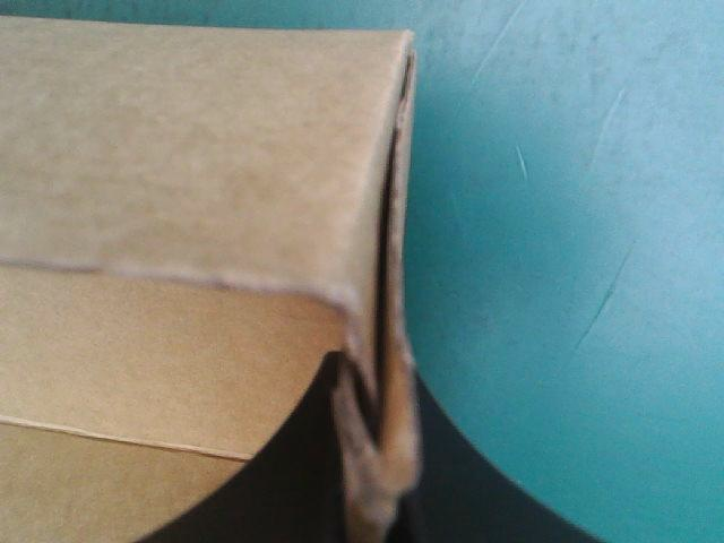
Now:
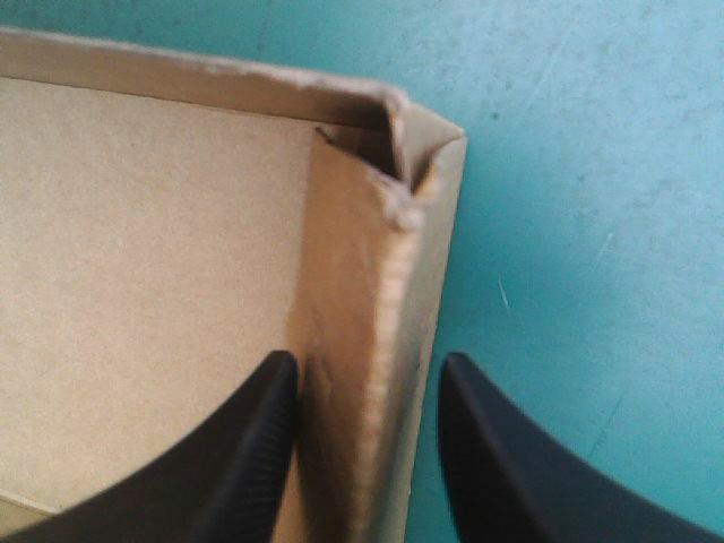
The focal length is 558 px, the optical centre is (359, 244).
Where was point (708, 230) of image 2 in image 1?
[713, 81]
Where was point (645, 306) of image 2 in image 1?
[654, 159]
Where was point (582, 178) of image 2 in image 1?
[595, 38]
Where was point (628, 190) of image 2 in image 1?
[638, 48]
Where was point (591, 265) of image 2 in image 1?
[603, 123]
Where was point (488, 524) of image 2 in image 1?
on the gripper
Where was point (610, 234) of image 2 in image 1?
[621, 92]
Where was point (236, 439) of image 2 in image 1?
on the gripper
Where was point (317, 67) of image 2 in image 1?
out of view
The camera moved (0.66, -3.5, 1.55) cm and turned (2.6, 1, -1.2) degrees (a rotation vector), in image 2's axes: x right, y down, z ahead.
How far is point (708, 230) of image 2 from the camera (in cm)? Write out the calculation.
Same point in image 1: (713, 81)
Lens distortion: small
Without the rotation = (713, 81) rotated by (-2.6, -1, 1.2) degrees = (698, 117)
Shift in y = 117 - 230 = -113 px
Pixels from centre = 117 - 244 = -127 px
Depth = (focal length × move down - pixels from centre × move ahead) / shift = (558 × (-3.5) - (-127) × 1.55) / (-113) = (-1953 - (-196.85)) / (-113) = -1756.15 / (-113) = 15.5 cm
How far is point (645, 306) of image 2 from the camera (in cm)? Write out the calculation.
Same point in image 1: (654, 159)
Lens distortion: small
Without the rotation = (654, 159) rotated by (-2.6, -1, 1.2) degrees = (641, 191)
Shift in y = 191 - 306 = -115 px
Pixels from centre = 191 - 244 = -53 px
Depth = (focal length × move down - pixels from centre × move ahead) / shift = (558 × (-3.5) - (-53) × 1.55) / (-115) = (-1953 - (-82.15)) / (-115) = -1870.85 / (-115) = 16.3 cm
